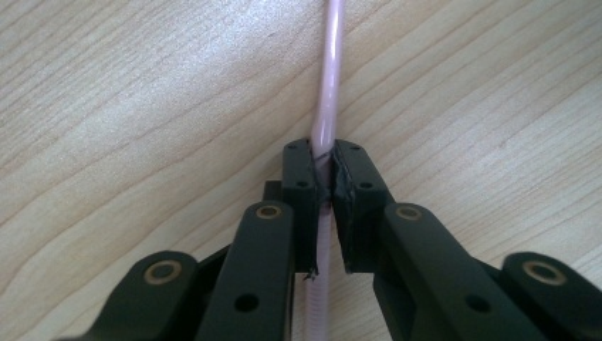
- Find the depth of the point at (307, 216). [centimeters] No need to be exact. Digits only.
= 8
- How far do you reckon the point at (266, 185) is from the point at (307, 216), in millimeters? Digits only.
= 29
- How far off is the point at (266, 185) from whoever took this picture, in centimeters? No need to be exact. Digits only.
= 10
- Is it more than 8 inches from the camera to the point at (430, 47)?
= No
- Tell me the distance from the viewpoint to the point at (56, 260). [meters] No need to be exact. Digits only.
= 0.11
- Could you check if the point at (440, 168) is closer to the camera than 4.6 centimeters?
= No
